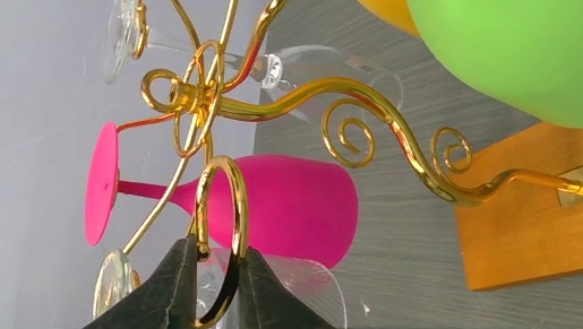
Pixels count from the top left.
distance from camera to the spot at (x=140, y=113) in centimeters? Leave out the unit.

83.6

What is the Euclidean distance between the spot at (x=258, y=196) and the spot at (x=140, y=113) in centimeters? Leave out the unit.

58.3

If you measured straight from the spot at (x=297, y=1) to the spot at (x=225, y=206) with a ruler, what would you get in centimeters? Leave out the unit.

62.1

